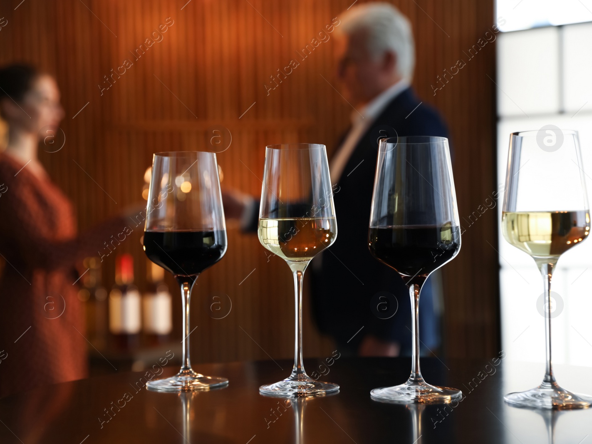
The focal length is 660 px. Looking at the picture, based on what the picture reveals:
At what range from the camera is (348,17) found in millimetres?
2255

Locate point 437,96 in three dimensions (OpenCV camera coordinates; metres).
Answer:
(0.77, -0.68, 3.60)

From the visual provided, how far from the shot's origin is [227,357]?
381 cm

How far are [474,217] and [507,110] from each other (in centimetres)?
59

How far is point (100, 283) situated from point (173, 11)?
5.27ft

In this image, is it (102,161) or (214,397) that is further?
(102,161)

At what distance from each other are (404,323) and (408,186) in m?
1.01

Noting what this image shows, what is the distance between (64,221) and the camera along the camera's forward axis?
2.32 m

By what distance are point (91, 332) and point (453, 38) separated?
7.98ft

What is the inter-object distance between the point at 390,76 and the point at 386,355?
0.92 metres

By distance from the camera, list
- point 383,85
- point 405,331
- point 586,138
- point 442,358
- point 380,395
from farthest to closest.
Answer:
point 586,138 > point 383,85 > point 405,331 > point 442,358 > point 380,395

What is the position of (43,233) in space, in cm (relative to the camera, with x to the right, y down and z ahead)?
(-84, 4, 221)

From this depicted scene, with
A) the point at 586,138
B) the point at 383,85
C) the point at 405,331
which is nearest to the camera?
the point at 405,331

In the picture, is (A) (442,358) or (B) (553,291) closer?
(A) (442,358)

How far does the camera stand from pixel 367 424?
626 millimetres

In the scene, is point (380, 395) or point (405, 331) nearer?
point (380, 395)

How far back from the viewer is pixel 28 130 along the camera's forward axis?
2.36 m

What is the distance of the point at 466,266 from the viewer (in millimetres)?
3542

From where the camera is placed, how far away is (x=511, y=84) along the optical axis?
138 inches

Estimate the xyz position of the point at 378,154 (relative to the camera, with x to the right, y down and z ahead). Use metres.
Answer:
(0.10, -0.08, 0.82)

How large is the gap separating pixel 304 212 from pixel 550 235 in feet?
0.99

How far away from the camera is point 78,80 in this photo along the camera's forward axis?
12.4 feet

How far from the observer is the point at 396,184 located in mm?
806
